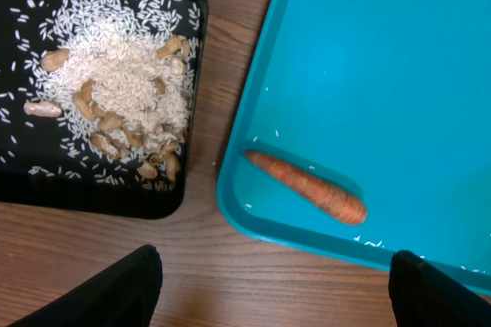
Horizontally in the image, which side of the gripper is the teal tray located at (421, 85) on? right
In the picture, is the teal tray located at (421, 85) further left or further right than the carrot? right
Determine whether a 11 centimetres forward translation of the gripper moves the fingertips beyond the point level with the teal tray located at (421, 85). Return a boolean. false
